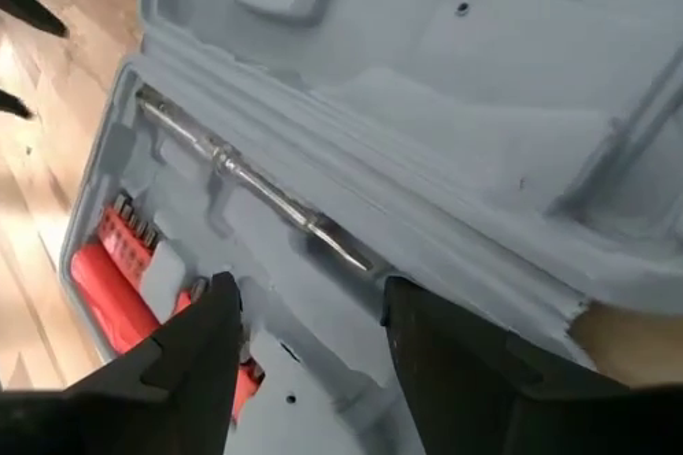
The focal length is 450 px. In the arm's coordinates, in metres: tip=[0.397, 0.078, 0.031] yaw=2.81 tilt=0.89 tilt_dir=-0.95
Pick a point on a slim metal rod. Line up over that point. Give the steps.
Slim metal rod: at (251, 181)
Where the gripper would land: (354, 297)
Error right in the image ≈ -0.033 m
Error up in the image ≈ 0.035 m
Image right, in the arm's axes = (cos(yaw), sin(yaw)) = (cos(2.81), sin(2.81)) = (-0.946, 0.326)
Image up, in the arm's axes = (-sin(yaw), cos(yaw)) = (-0.326, -0.946)
Move = error right × image right + error up × image up = -0.033 × (-0.946, 0.326) + 0.035 × (-0.326, -0.946) = (0.020, -0.044) m
New position = tip + move = (0.397, 0.078) + (0.020, -0.044) = (0.417, 0.034) m
Distance to move = √(0.020² + (-0.044)²) = 0.048 m
Lined up before moving (within 0.02 m)? 0.048 ≥ 0.02, so no
